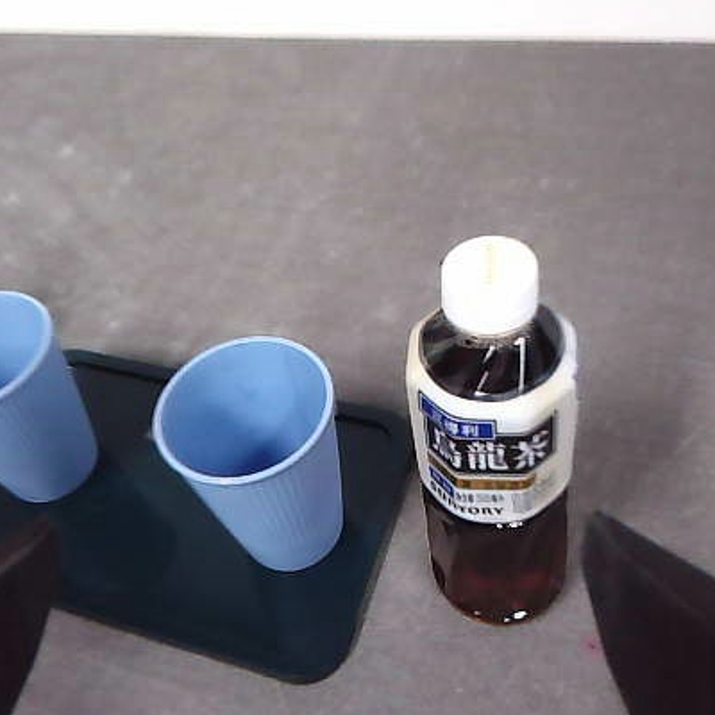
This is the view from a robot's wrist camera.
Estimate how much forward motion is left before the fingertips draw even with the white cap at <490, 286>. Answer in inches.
5.5 in

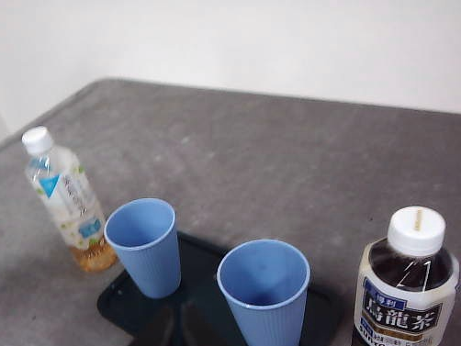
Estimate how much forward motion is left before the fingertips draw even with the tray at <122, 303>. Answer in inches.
13.6 in

